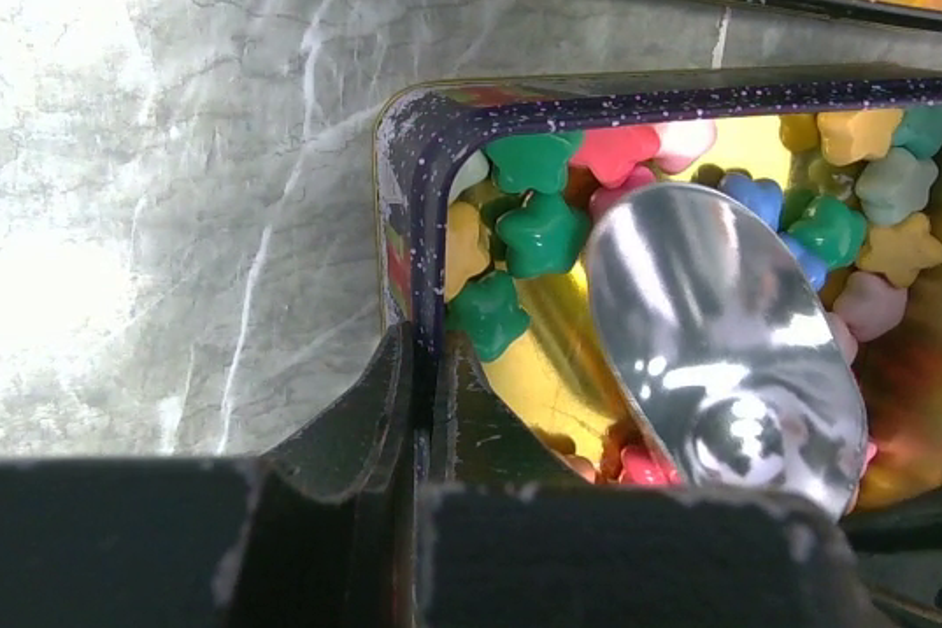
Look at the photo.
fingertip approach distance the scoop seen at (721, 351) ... 0.019 m
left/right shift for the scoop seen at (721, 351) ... right by 0.075 m
